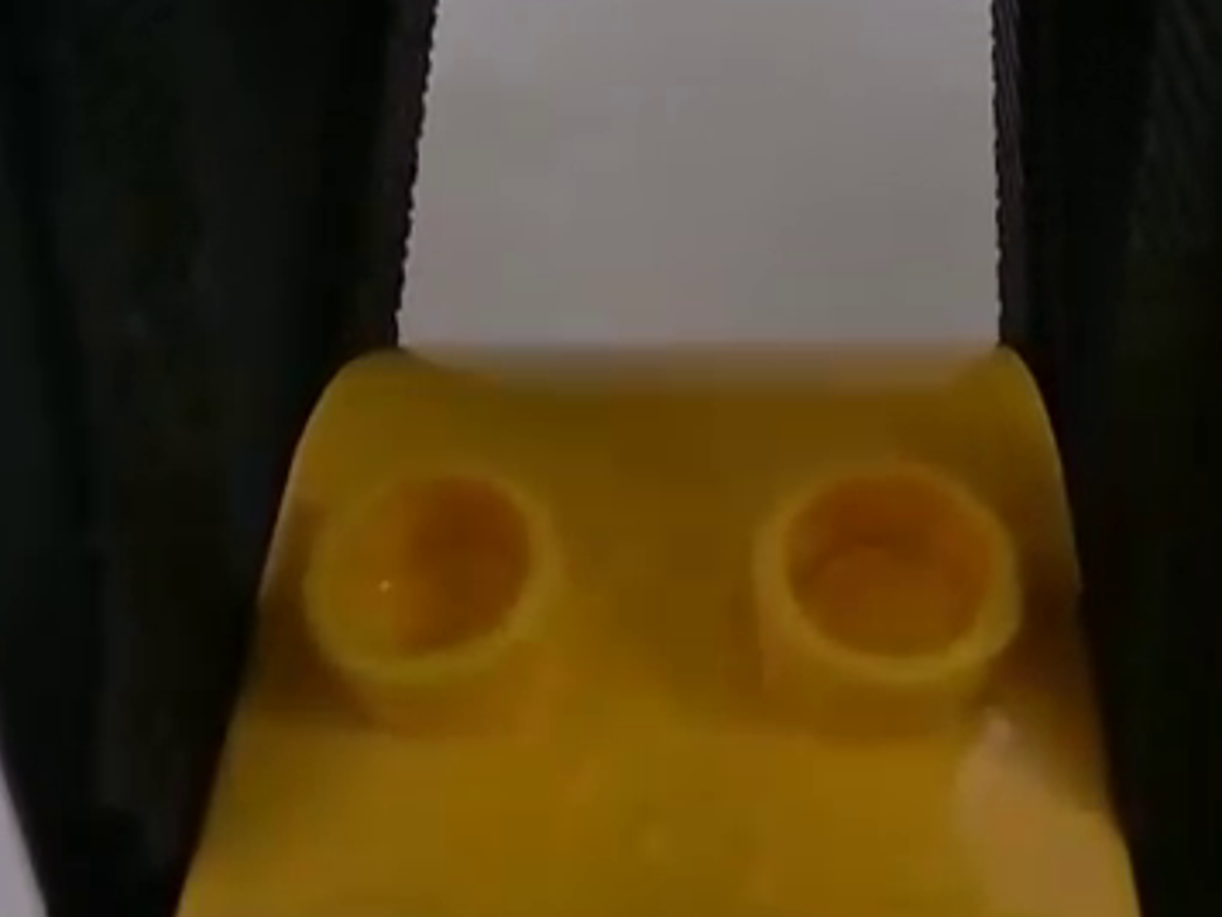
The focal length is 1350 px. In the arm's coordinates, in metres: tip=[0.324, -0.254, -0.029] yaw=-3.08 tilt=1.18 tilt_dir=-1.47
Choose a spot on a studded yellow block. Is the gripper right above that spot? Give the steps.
Studded yellow block: at (671, 740)
Spot straight below the gripper: (702, 860)
Gap right in the picture ≈ 0.003 m
Gap up in the picture ≈ -0.012 m, after correcting for the viewing angle (in raw pixels, the point is above the landing spot)
Picture right, in the arm's axes = (cos(yaw), sin(yaw)) = (cos(-3.08), sin(-3.08)) = (-0.998, -0.062)
Picture up, in the arm's axes = (-sin(yaw), cos(yaw)) = (0.062, -0.998)
Move = gap right · picture right + gap up · picture up = 0.003 · (-0.998, -0.062) + (-0.012) · (0.062, -0.998) = (-0.004, 0.012) m
Target = tip + move = (0.324, -0.254) + (-0.004, 0.012) = (0.320, -0.242) m
Distance to move = √((-0.004)² + 0.012²) = 0.013 m
Lined up (within 0.02 m)? 0.013 < 0.02, so yes
